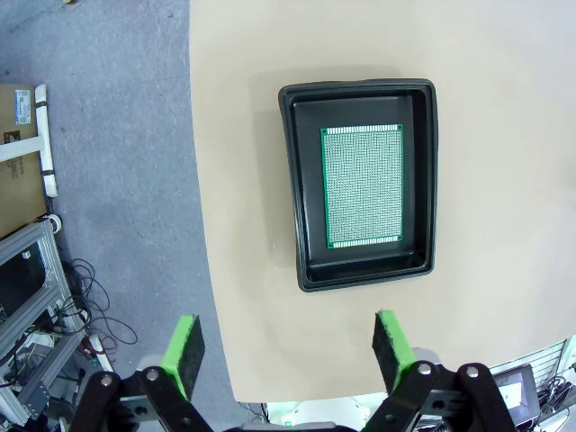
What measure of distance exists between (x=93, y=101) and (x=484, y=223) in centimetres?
132.8

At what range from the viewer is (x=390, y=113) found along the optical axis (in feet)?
0.926

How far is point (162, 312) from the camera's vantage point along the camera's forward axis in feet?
4.538

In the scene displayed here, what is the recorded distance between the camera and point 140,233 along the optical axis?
1.252m

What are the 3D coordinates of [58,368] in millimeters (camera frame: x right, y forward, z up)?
(-973, 1023, -630)

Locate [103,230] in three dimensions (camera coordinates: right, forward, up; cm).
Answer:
(-79.9, 124.2, -4.7)

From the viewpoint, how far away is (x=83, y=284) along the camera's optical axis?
4.363 feet

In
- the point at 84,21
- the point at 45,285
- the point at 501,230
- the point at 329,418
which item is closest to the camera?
the point at 501,230

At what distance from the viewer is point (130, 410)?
0.288ft

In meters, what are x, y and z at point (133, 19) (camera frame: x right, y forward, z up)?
(-0.588, 0.965, 0.762)

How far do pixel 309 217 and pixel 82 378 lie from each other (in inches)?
79.24

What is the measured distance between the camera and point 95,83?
1039 millimetres

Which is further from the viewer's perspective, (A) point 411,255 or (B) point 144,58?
(B) point 144,58

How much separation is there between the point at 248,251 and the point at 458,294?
0.853ft

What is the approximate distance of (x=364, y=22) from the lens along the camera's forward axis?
0.255 m

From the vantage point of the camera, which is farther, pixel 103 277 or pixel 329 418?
pixel 103 277

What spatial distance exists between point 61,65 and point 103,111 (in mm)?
313

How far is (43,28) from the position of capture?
0.923m

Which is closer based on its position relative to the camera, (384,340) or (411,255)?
(384,340)

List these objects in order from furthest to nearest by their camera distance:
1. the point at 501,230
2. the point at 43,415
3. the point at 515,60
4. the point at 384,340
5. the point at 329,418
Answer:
the point at 43,415 → the point at 329,418 → the point at 501,230 → the point at 515,60 → the point at 384,340

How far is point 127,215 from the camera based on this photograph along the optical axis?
1.224 metres

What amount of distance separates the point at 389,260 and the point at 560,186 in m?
0.265

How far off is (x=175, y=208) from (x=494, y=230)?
3.690 feet
